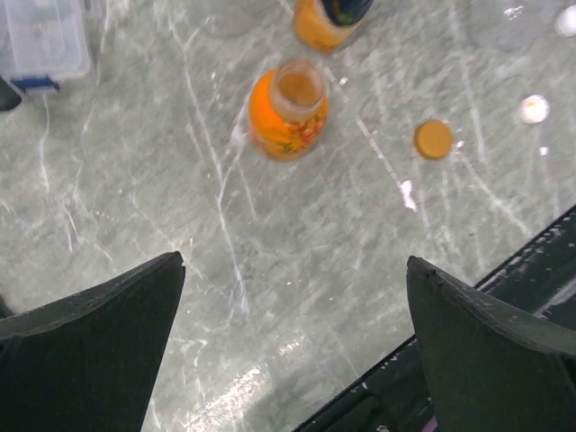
farther object (the point at (451,87) | the point at (11,66)) = The point at (451,87)
Distance (the point at (451,87), the point at (157,359)) = 40.3 cm
sensor-to-point at (316,277) distance = 37.6 cm
farther-by the point at (481,283) vs the point at (83,271) = 6.0 cm
range the point at (316,277) to the point at (79,187) = 22.8 cm
farther from lens, the point at (79,187) or the point at (157,359) = The point at (79,187)
